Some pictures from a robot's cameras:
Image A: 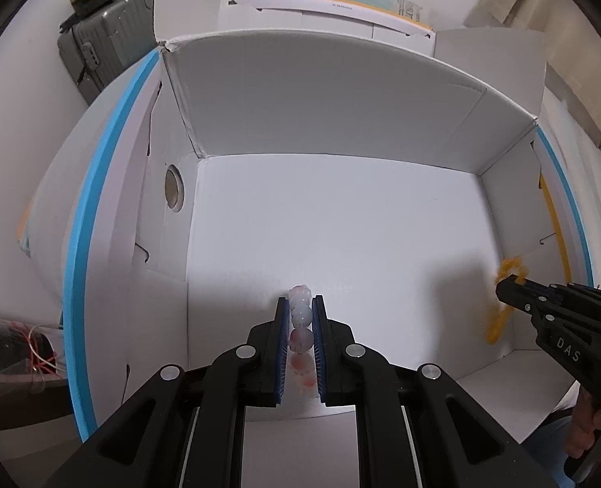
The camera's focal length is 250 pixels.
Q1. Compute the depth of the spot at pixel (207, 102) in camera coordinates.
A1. 14.4 cm

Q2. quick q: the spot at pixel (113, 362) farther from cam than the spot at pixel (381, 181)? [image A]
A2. nope

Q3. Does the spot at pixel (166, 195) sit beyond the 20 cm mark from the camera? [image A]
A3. nope

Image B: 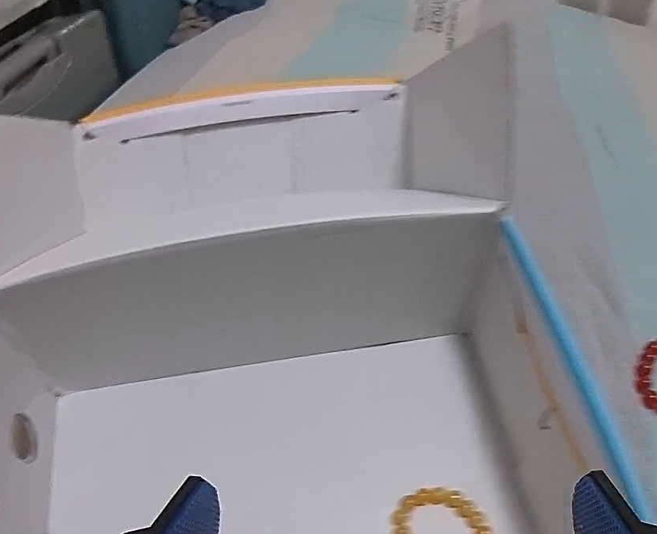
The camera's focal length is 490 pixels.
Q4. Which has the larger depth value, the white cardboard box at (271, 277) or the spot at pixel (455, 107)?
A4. the spot at pixel (455, 107)

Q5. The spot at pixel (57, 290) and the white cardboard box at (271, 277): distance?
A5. 13.3 cm

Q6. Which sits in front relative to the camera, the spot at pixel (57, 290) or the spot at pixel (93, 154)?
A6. the spot at pixel (57, 290)

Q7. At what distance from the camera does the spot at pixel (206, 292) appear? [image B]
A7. 29.1 cm

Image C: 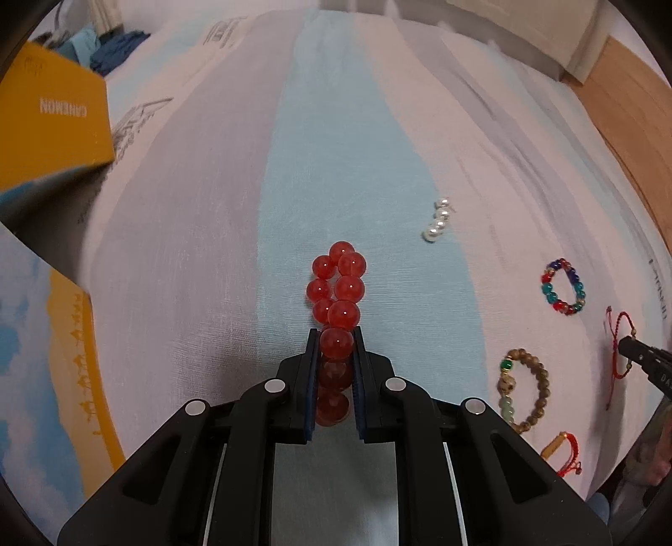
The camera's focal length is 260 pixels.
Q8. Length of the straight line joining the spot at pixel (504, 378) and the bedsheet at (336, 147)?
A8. 23.5 cm

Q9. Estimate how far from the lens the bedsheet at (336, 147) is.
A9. 22.0 cm

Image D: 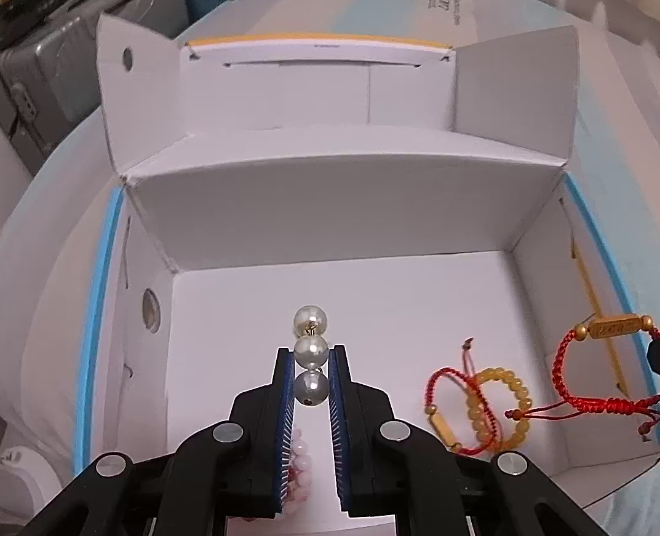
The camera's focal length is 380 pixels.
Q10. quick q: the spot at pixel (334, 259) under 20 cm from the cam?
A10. nope

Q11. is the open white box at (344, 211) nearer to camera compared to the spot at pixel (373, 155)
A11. nope

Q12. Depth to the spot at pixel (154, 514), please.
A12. 6.0 cm

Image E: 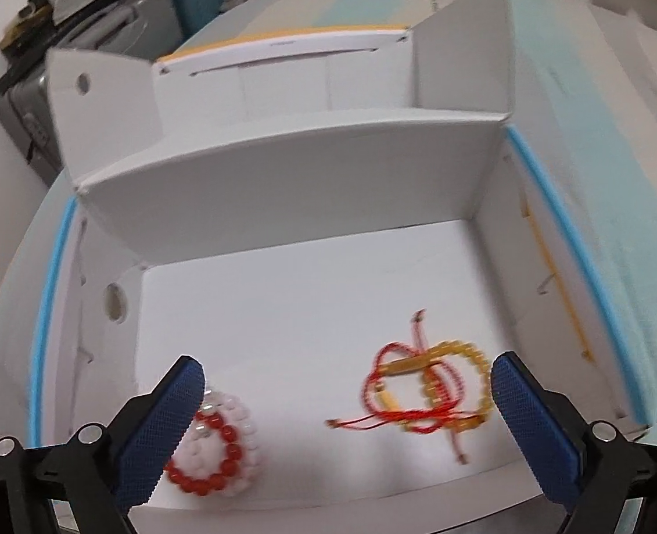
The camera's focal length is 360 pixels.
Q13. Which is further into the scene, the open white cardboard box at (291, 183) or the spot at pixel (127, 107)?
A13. the spot at pixel (127, 107)

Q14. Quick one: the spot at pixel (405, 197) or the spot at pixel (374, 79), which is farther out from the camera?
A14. the spot at pixel (374, 79)

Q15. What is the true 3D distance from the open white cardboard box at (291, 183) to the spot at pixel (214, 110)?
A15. 23.5 cm

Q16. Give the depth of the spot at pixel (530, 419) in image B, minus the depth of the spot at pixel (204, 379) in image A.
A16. 19.1 cm

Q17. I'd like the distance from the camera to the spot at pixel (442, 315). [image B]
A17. 33.9 cm

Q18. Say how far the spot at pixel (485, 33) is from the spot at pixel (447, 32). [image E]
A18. 8.4 cm

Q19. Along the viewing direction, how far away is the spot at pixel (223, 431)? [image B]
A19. 31.1 cm

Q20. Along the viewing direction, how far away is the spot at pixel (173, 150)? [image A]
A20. 14.4 cm

